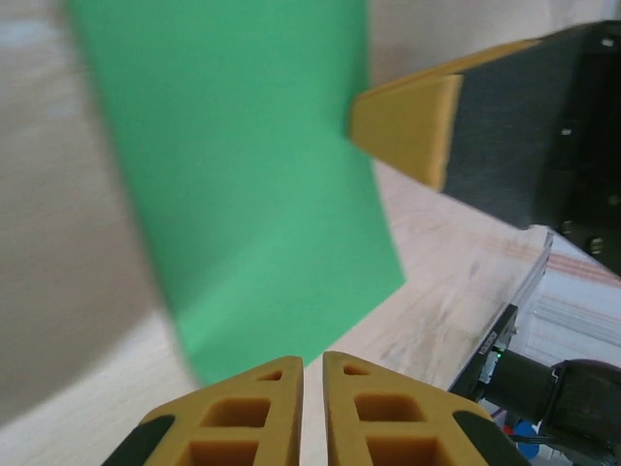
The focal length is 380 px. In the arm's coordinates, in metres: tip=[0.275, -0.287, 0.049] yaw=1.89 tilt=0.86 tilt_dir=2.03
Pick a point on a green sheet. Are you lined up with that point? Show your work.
Green sheet: pixel (225, 94)
Going straight down, the gripper lands at: (219, 314)
Gap right in the picture ≈ 0.006 m
Gap up in the picture ≈ 0.064 m
Picture right, in the arm's axes = (cos(yaw), sin(yaw)) = (cos(1.89), sin(1.89)) = (-0.314, 0.949)
Picture up, in the arm's axes = (-sin(yaw), cos(yaw)) = (-0.949, -0.314)
Move = gap right × picture right + gap up × picture up = 0.006 × (-0.314, 0.949) + 0.064 × (-0.949, -0.314) = (-0.063, -0.014) m
Target = tip + move = (0.275, -0.287) + (-0.063, -0.014) = (0.212, -0.301) m
Distance to move = √((-0.063)² + (-0.014)²) = 0.065 m
Lined up (within 0.02 m)? 0.065 ≥ 0.02, so no
